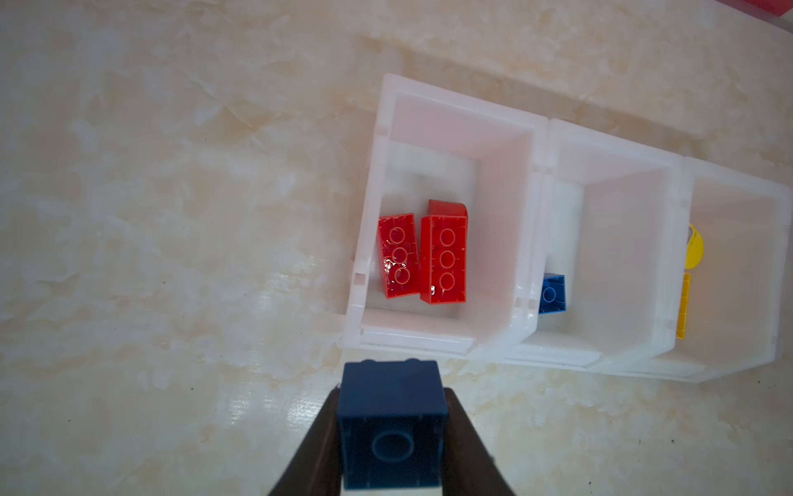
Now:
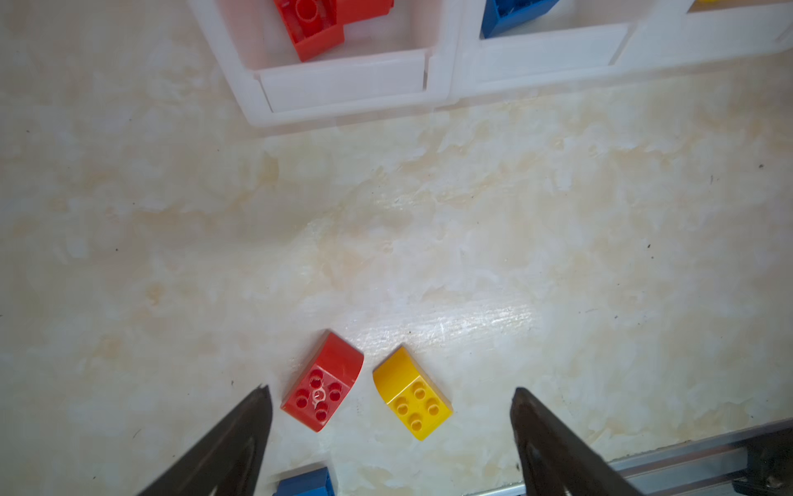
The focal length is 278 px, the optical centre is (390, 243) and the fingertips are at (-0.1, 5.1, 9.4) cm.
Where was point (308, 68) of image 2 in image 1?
[396, 332]
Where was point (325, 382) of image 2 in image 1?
out of view
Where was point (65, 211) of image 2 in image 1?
[165, 348]
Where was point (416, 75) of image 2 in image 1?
[464, 347]
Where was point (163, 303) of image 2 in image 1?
[211, 441]
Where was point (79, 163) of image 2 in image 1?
[192, 315]
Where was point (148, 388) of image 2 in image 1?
out of view
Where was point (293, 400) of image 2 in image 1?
out of view
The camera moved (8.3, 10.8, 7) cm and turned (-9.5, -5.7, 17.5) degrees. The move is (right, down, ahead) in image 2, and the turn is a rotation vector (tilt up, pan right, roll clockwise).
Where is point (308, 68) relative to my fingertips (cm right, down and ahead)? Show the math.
In image 1: (396, 332)
Lens distortion: small, but non-square pixels can throw off triangulation
Estimated depth ≈ 14.7 cm
Right of the camera ≈ -4.3 cm
Down from the camera ≈ -8.6 cm
Offset = (right, down, depth) − fingertips = (-4.3, -8.6, 14.7) − (-0.1, 5.1, 9.4) = (-4.2, -13.7, 5.3) cm
Would the fingertips close on that exact spot? no
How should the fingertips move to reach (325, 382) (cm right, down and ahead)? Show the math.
In image 1: out of view, so can't triangulate
Estimated depth ≈ 19.6 cm
Right of the camera ≈ -4.6 cm
Down from the camera ≈ 9.2 cm
Offset = (right, down, depth) − fingertips = (-4.6, 9.2, 19.6) − (-0.1, 5.1, 9.4) = (-4.5, 4.1, 10.2) cm
Would the fingertips close on that exact spot? no
